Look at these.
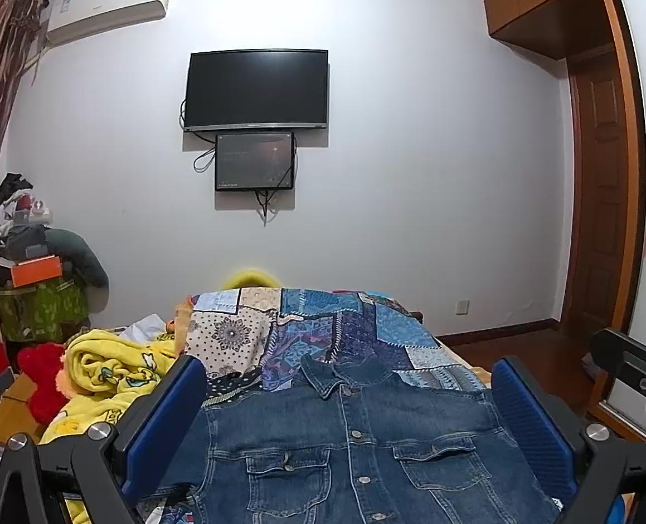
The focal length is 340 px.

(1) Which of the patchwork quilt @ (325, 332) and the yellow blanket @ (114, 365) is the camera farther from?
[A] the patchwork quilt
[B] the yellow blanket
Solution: A
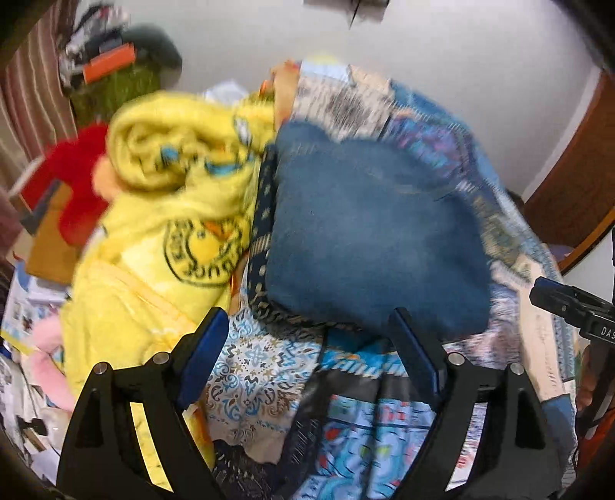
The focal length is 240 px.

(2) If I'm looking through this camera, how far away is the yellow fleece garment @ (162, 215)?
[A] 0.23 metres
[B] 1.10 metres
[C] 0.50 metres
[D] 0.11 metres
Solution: A
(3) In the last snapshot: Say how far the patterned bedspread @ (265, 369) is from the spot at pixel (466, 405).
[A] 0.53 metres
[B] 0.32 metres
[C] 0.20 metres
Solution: C
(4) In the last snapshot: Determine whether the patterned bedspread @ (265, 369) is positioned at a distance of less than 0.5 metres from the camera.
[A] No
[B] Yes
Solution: B
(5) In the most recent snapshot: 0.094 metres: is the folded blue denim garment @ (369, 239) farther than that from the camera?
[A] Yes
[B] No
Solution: A
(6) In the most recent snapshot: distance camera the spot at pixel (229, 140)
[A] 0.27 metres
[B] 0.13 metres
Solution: A
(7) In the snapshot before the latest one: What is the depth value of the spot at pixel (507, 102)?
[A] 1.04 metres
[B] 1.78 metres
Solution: B
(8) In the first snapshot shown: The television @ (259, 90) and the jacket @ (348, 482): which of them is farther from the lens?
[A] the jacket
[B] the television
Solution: B
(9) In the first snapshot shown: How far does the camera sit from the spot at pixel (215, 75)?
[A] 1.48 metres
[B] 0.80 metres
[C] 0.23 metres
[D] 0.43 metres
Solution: A
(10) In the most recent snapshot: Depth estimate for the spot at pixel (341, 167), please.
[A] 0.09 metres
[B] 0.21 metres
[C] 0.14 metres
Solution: B
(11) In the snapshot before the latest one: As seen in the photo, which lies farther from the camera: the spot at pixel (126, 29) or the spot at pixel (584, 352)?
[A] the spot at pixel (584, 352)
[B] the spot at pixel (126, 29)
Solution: A
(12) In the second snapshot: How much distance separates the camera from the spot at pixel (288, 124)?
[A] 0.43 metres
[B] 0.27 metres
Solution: B
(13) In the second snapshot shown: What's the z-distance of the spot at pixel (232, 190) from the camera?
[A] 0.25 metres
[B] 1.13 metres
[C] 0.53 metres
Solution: A
